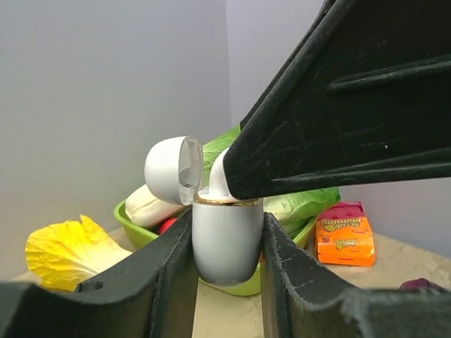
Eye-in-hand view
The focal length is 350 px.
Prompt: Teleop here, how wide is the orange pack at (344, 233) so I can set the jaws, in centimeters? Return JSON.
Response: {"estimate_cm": 10.4}

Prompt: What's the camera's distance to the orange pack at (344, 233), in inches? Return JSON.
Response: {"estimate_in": 25.6}

